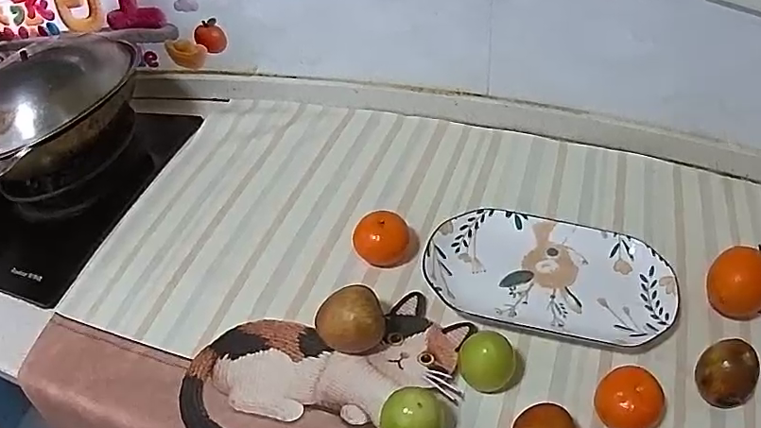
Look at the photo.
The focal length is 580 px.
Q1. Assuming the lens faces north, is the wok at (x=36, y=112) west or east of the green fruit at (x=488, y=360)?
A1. West

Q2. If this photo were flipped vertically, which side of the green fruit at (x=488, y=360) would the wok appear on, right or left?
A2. Left

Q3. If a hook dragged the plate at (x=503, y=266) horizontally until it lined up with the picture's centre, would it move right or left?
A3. Left

